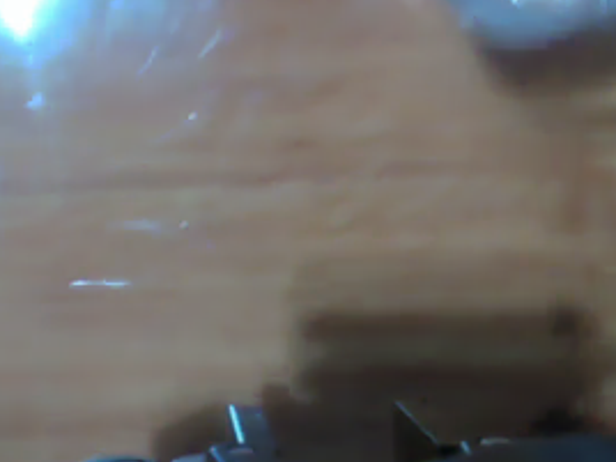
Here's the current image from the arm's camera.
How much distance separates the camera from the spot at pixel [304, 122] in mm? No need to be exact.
349 mm, roughly.
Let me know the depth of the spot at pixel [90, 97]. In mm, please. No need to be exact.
Around 338 mm.
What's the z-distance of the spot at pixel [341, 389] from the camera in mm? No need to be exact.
Somewhere near 361 mm.
